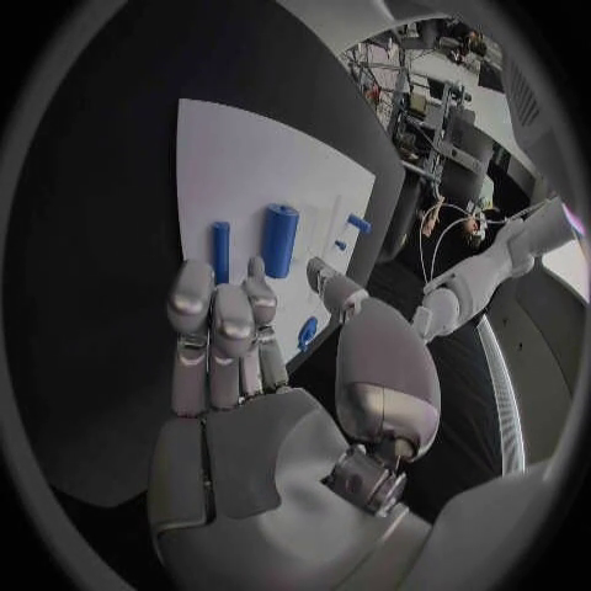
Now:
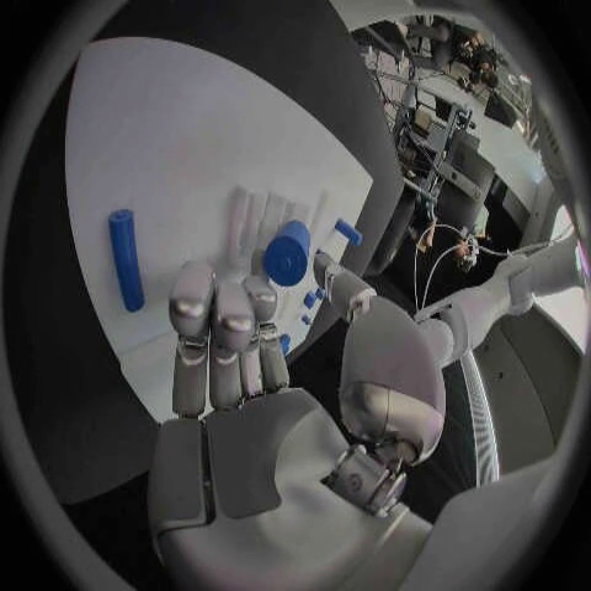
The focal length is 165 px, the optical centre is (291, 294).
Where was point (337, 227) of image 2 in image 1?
[350, 220]
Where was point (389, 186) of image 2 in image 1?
[390, 178]
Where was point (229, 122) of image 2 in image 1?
[276, 159]
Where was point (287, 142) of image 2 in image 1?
[310, 165]
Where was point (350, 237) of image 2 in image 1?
[360, 227]
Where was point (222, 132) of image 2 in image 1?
[272, 166]
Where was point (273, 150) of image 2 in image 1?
[302, 173]
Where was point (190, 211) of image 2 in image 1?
[254, 220]
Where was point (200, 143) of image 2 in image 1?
[260, 175]
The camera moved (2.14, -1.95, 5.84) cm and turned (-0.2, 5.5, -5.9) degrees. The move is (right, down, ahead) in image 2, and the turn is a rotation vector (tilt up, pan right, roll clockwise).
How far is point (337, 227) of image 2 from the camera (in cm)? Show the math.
Match in image 1: (350, 220)
Lens distortion: too large to triangulate
Estimated depth: about 23.1 cm
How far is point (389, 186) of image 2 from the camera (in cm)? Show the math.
Match in image 1: (390, 178)
Lens distortion: too large to triangulate
Estimated depth: about 35.7 cm
